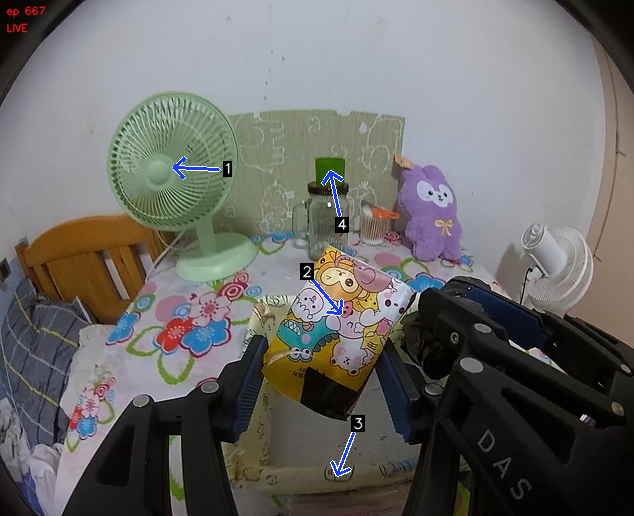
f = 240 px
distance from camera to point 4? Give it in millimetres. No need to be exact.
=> From the viewpoint of this photo, point 4 is 377 millimetres away.
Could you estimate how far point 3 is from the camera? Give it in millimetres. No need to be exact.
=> From where the picture was taken, point 3 is about 95 millimetres away.
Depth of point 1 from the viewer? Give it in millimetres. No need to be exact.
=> In this image, the depth of point 1 is roughly 254 millimetres.
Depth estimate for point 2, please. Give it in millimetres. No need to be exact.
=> The distance between the lens and point 2 is 108 millimetres.
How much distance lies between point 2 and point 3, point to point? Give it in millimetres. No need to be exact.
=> Point 2 and point 3 sit about 86 millimetres from each other.
